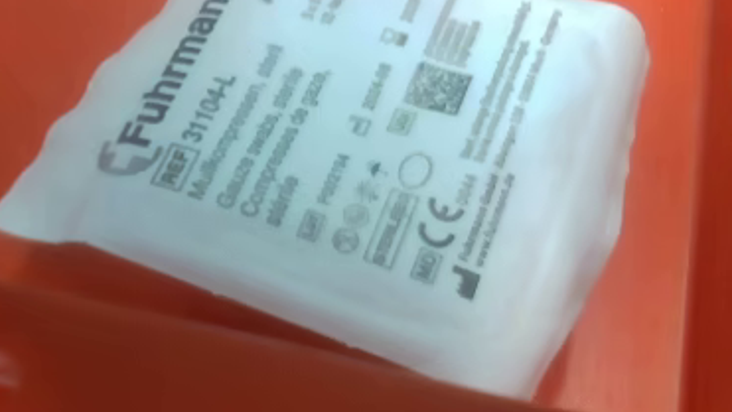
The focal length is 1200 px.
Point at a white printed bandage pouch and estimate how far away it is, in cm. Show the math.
Location: (358, 137)
Edge pixels: (118, 53), (620, 224)
Size in the image = sqrt((620 - 118)**2 + (224 - 53)**2) = 530 px
True size ~ 8.2 cm
Distance = focal length * true size / size in the image = 1200 * 8.2 / 530 = 18.6 cm
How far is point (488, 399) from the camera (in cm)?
9.8
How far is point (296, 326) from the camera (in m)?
0.164
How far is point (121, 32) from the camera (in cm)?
22.1
